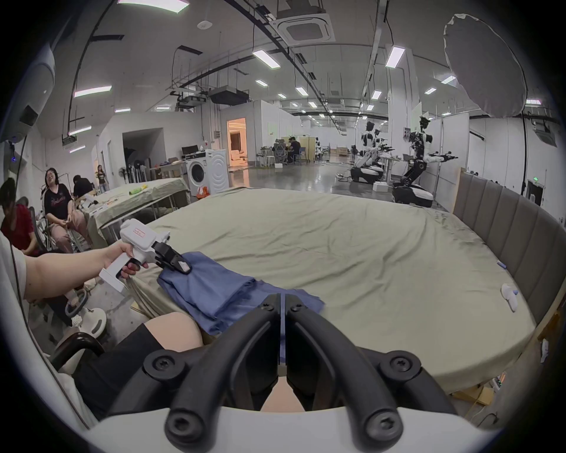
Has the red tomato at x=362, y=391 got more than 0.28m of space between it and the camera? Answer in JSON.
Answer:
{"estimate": null}
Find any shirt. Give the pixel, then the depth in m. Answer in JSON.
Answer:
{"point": [215, 287], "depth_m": 0.4}
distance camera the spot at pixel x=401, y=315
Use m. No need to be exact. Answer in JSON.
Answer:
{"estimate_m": 0.3}
